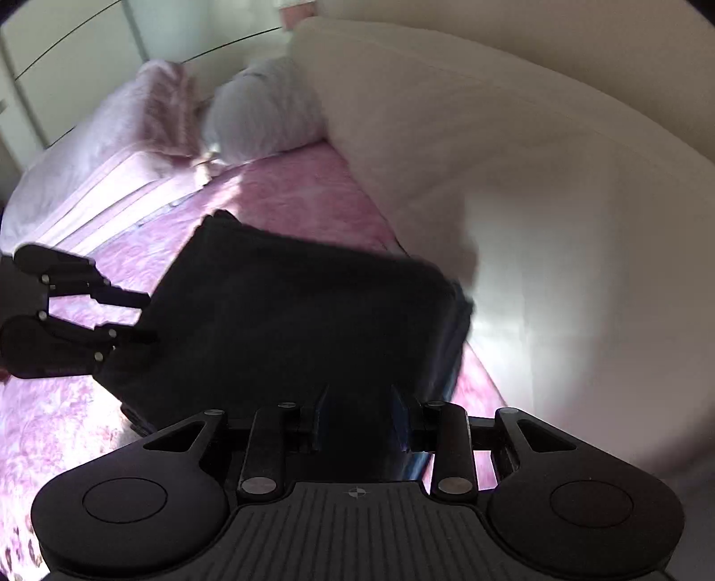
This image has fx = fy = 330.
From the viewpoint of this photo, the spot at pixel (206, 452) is 7 cm away.
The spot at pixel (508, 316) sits 29 cm from the camera.
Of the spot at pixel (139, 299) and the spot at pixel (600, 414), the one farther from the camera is the spot at pixel (139, 299).
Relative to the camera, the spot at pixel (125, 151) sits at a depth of 48 cm.
